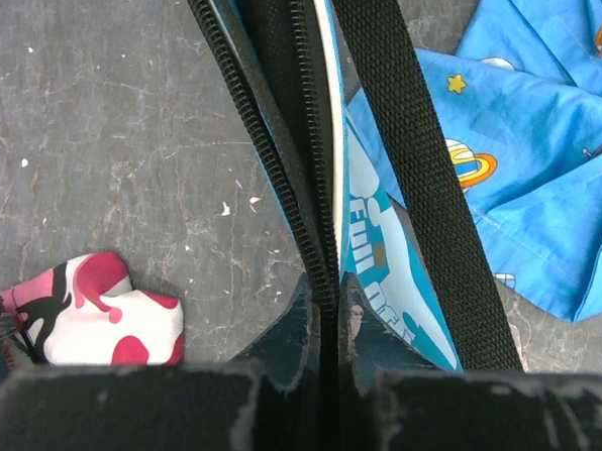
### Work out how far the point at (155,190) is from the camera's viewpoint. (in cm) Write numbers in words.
Thirty-six centimetres.

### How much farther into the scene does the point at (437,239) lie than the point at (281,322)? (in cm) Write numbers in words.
Four centimetres.

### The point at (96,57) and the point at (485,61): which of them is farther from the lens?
The point at (96,57).

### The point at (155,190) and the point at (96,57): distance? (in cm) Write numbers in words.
Twelve centimetres.

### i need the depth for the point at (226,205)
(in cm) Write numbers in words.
Thirty-four centimetres.

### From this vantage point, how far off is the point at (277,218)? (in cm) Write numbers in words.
Thirty-three centimetres.

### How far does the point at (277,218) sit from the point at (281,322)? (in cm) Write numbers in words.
Twenty-three centimetres.

